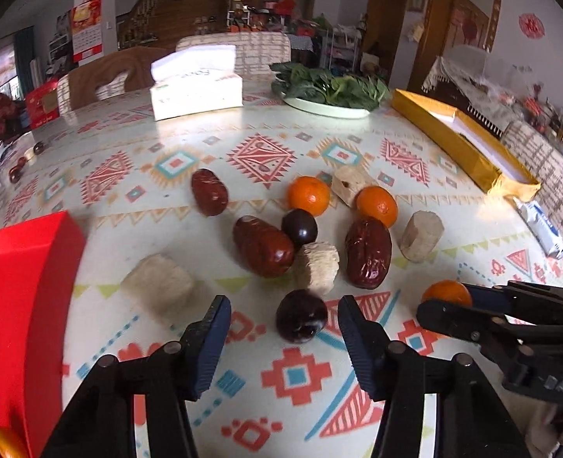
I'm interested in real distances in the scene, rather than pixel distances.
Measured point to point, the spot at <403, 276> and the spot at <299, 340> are 94 mm apart.
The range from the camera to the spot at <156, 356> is 67 mm.
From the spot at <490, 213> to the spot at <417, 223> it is 192 mm.
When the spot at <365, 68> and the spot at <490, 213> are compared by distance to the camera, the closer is the spot at <490, 213>.
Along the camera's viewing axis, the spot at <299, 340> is 112 mm out.
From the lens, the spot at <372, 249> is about 138 mm away.
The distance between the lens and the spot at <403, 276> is 156 mm.
